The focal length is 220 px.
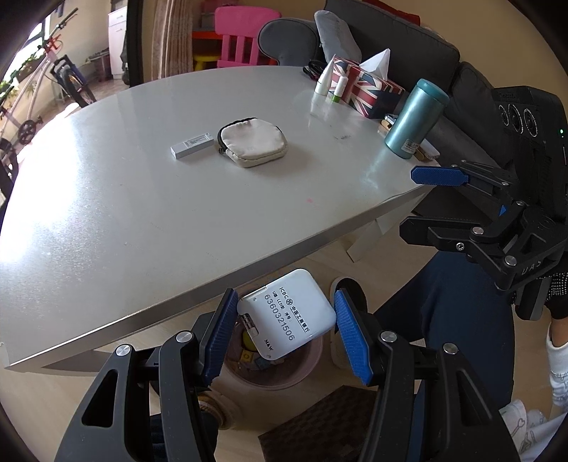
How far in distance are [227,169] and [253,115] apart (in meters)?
0.144

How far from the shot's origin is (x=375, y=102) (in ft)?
1.225

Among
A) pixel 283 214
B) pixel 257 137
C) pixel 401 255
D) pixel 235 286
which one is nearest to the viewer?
pixel 235 286

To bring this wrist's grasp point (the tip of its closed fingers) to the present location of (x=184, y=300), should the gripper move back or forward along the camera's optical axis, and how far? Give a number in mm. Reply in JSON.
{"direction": "forward", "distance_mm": 41}

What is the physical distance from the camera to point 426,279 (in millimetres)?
283

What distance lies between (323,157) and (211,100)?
241 mm

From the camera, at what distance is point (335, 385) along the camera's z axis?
0.535 meters

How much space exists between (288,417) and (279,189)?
1.941 feet

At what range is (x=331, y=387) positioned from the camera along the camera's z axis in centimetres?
52.9

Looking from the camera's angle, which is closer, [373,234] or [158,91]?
[158,91]

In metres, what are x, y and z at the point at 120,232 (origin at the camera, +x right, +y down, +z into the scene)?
(-0.169, -0.008, 0.175)

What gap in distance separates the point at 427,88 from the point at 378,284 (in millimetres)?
651

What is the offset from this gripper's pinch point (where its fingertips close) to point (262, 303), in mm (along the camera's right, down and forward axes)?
(-13, -1, -15)

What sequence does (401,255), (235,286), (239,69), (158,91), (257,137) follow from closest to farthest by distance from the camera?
(235,286) → (257,137) → (158,91) → (239,69) → (401,255)

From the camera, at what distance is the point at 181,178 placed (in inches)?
8.77

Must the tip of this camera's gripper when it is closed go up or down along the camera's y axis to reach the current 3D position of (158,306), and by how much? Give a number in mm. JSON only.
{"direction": "down", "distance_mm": 21}

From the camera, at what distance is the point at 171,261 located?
17.6cm

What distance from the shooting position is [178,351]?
0.215 feet

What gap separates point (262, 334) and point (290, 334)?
0.049ft

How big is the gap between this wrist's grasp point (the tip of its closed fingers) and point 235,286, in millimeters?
89

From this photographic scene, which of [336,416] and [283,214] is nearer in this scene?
[283,214]

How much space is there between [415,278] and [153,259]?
1.225 feet

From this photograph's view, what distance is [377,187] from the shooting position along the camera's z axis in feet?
0.940

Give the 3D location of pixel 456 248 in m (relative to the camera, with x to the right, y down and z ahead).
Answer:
(0.093, 0.004, 0.093)

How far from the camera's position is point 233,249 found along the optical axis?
0.195 meters

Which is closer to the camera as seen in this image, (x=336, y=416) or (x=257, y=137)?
(x=257, y=137)

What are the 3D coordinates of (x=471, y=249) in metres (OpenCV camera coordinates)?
(0.098, 0.005, 0.084)
